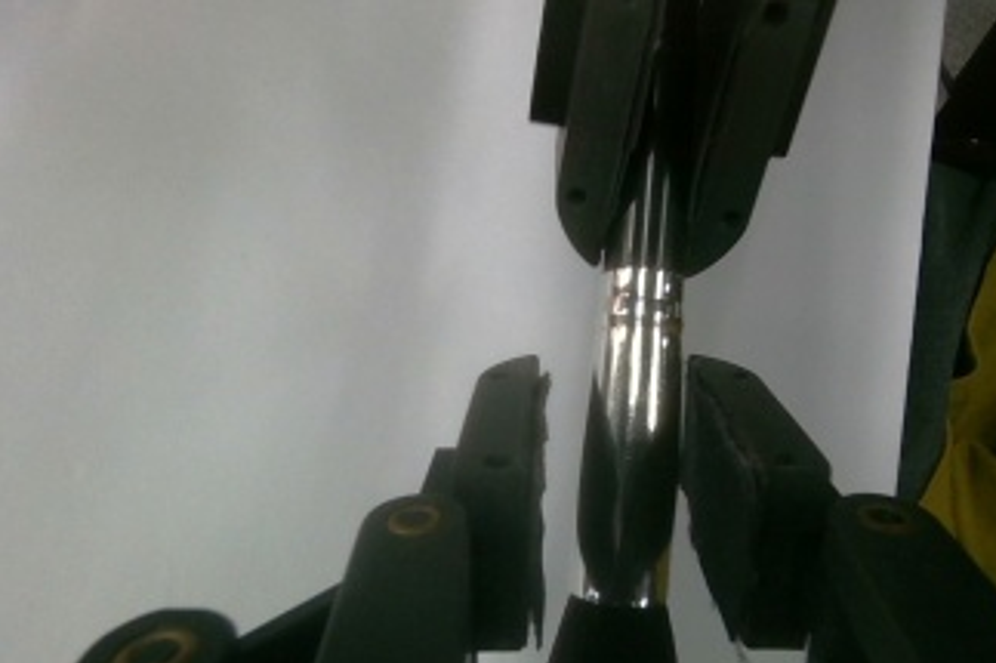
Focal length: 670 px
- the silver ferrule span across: 0.4 inches
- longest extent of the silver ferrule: 2.5 inches
